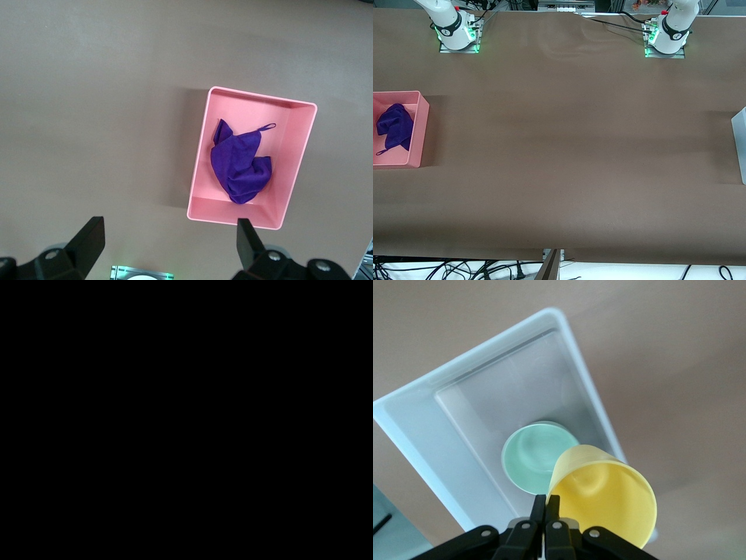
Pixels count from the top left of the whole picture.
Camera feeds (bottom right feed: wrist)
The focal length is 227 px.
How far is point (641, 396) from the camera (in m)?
0.347
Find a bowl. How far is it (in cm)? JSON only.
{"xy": [533, 458], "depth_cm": 38.5}
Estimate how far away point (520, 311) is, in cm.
30.9
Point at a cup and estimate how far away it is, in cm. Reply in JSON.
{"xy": [603, 499], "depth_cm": 21.5}
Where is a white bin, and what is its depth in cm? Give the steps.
Pixel: (460, 391)
Endpoints: (420, 475), (592, 382)
Size in the image = √((592 - 420)² + (475 - 382)²) = 196 px
Real size ≈ 29.6 cm
Distance from the camera = focal length · real size / size in the image = 227 · 29.6 / 196 = 34.3 cm
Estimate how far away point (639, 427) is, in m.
0.365
